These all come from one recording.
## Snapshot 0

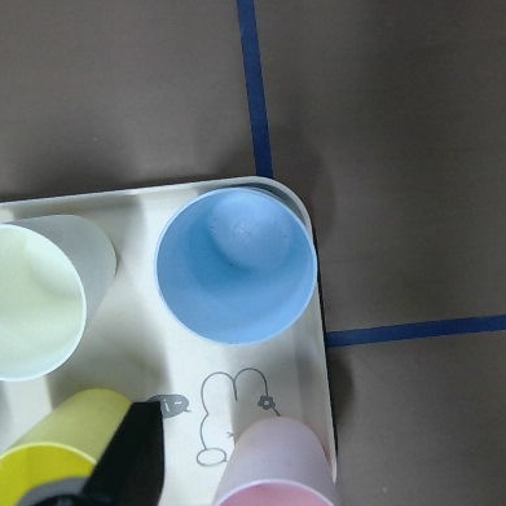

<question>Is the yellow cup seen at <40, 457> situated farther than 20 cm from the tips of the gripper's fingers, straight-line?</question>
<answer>Yes.</answer>
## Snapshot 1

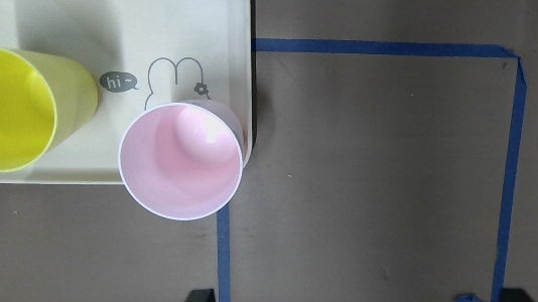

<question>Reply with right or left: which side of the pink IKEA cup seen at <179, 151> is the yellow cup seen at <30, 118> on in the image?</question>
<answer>left</answer>
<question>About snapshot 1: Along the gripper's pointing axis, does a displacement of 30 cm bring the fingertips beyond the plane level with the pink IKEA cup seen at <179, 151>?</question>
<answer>Yes.</answer>
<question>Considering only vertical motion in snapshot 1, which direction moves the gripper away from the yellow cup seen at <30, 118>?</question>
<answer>down</answer>
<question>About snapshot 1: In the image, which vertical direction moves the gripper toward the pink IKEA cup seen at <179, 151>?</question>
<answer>up</answer>
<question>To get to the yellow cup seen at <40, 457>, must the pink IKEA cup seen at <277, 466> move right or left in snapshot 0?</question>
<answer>left</answer>
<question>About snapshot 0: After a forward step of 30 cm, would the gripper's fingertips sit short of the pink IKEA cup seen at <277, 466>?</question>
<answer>No.</answer>
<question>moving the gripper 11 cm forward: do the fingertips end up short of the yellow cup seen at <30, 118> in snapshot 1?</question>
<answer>Yes.</answer>
